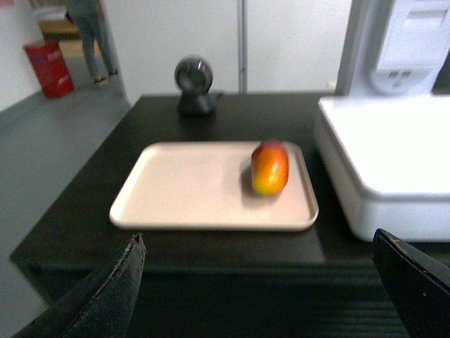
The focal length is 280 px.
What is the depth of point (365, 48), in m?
0.558
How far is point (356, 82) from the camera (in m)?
0.597
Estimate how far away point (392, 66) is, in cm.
54.1
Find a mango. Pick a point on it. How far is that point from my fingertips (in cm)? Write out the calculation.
Where the fingertips would meet: at (256, 239), depth ≈ 10.0 cm
Mango: at (271, 166), depth ≈ 42.6 cm
Forward = object depth − fingertip depth = 42.6 − 10.0 = 32.6 cm
Right of the fingertips ≈ 5.0 cm
Down from the fingertips ≈ -3.5 cm
Straight-line distance = √(forward² + right² + down²) = √(32.6² + 5.0² + (-3.5)²) = 33.2 cm
